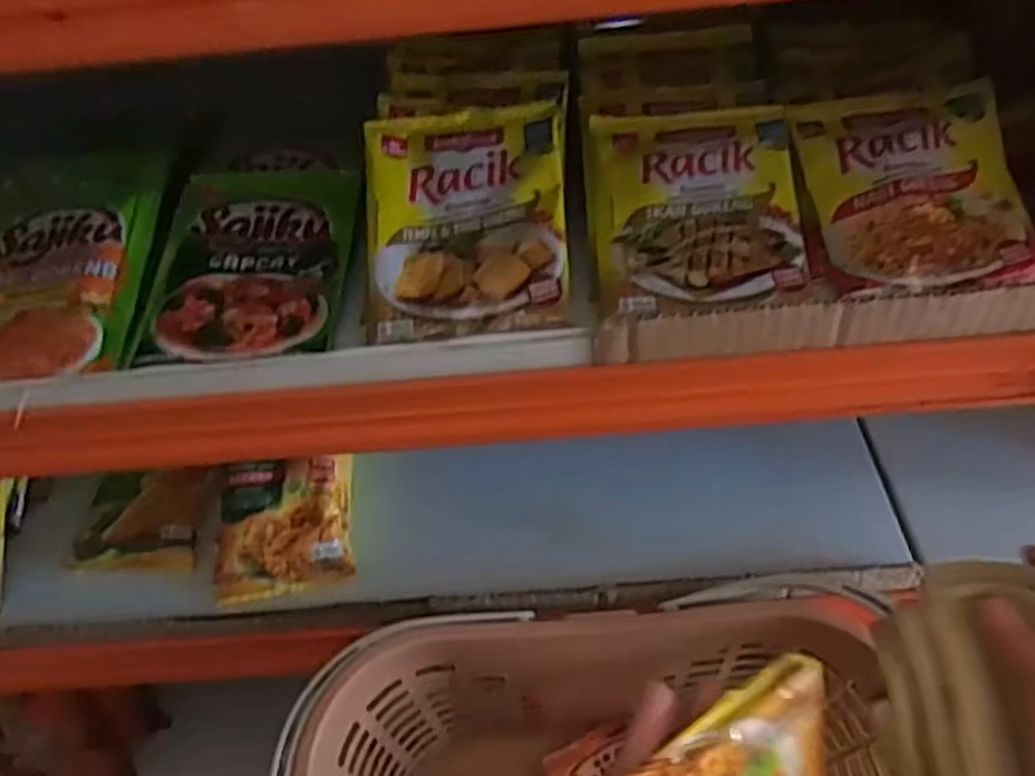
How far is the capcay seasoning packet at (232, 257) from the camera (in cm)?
43.1
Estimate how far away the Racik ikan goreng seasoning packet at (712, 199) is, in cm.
41.2
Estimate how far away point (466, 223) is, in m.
0.401
